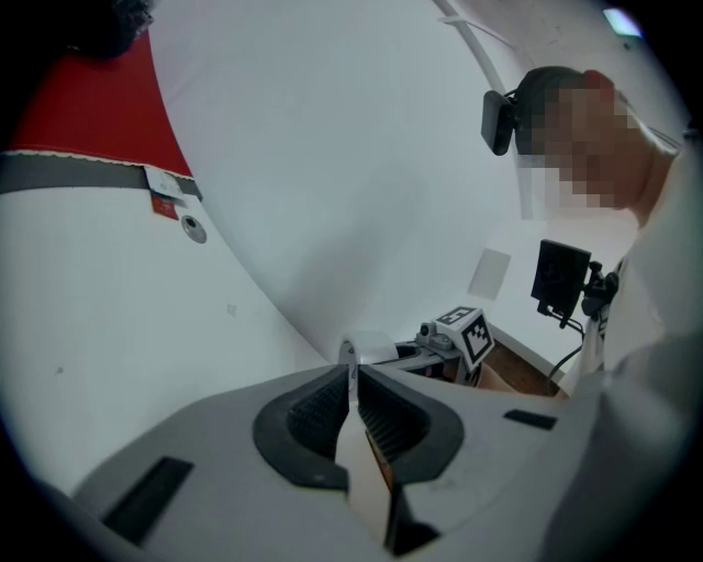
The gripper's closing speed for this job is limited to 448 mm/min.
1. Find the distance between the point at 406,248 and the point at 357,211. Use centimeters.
approximately 22.3 cm
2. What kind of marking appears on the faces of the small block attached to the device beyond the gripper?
The faces bear black-and-white square marker patterns.
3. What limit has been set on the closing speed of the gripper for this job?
The closing speed is limited to 448 mm/min.
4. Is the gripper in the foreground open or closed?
Closed, or very nearly so
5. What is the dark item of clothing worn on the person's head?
It is a cap.
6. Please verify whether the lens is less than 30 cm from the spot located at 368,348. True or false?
true
